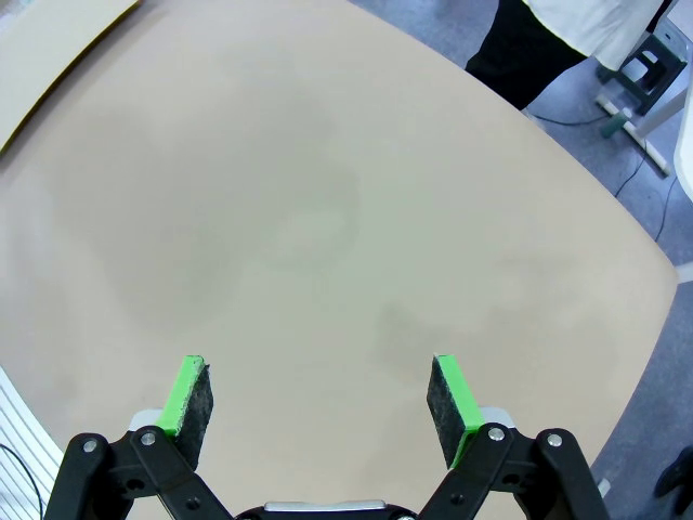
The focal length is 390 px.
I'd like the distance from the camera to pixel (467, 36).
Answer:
150.2 cm
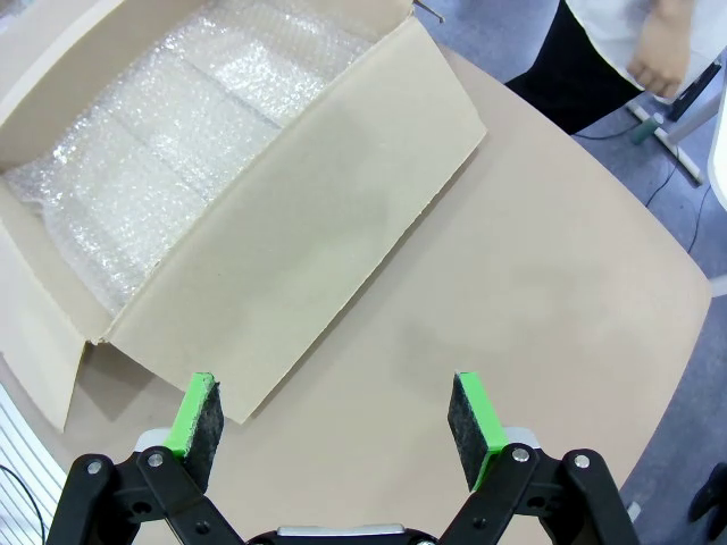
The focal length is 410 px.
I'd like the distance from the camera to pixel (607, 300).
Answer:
34.9 cm
